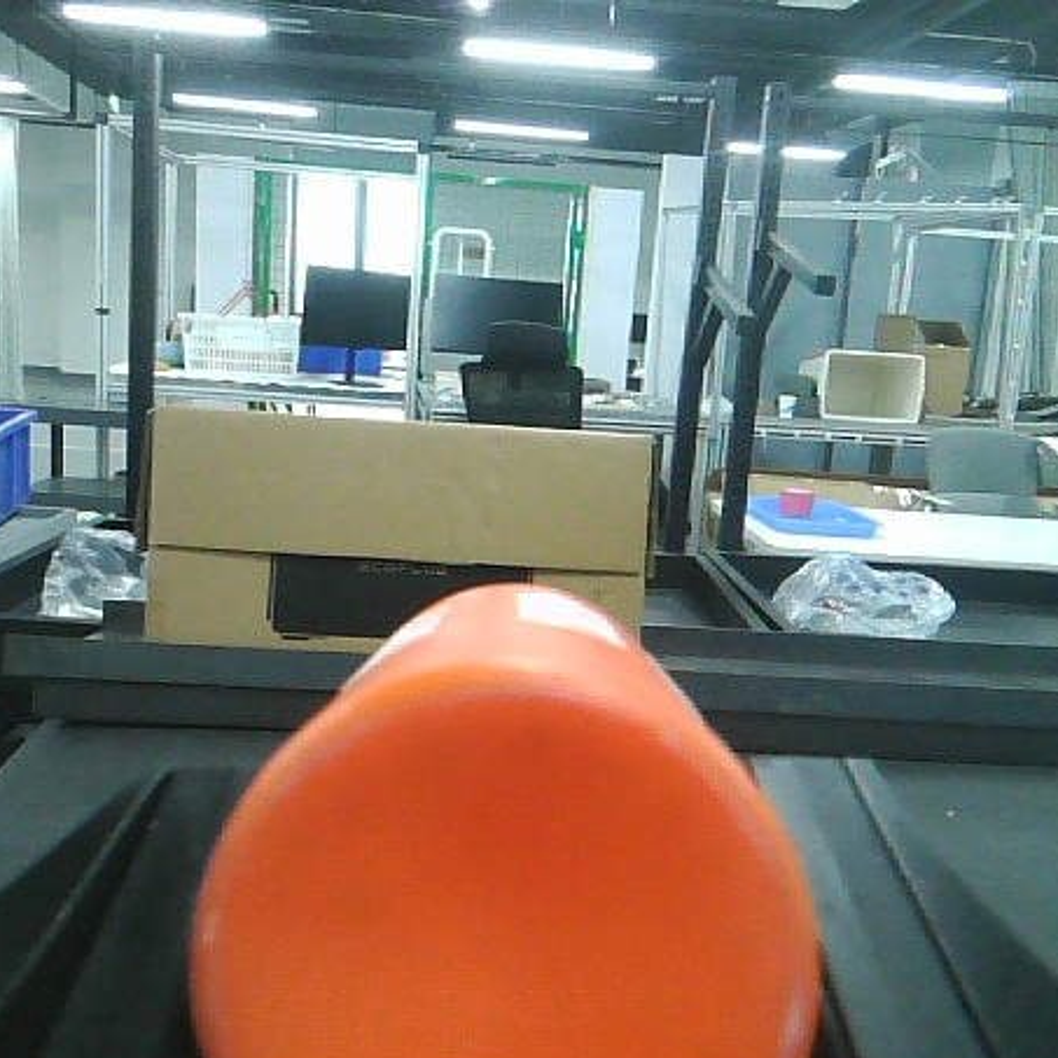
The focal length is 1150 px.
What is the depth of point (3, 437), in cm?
174.1
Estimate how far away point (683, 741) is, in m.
0.08
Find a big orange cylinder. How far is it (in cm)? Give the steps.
Pixel: (505, 893)
Endpoints: (216, 853), (795, 853)
Apparent size = 795 - 216 = 579 px
Real size ~ 4.1 cm
Depth = focal length * real size / apparent size = 1150 * 4.1 / 579 = 8.1 cm
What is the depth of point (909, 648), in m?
1.27
